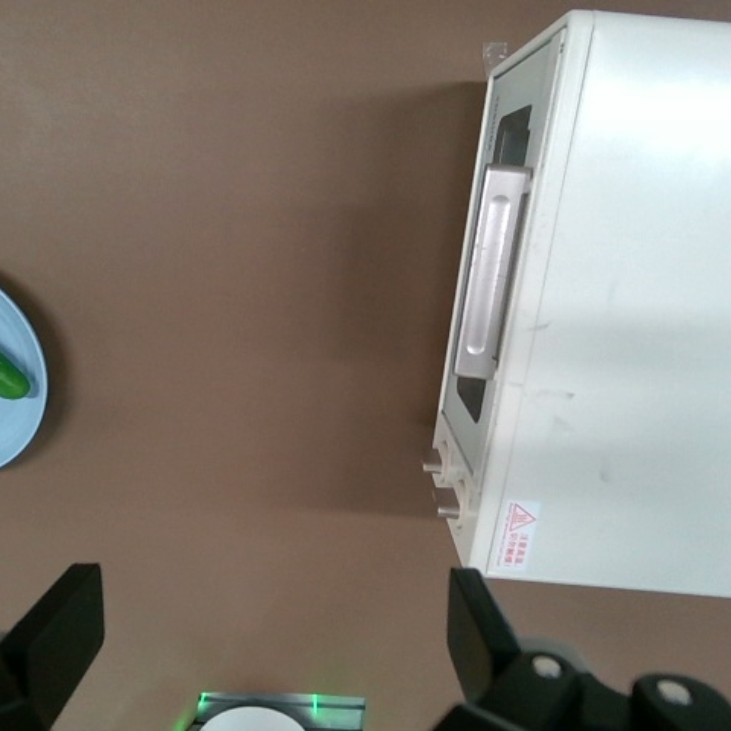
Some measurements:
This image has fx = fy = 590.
### Give the distance from the end effector fingertips to the handle at x=504, y=181.
0.279 metres

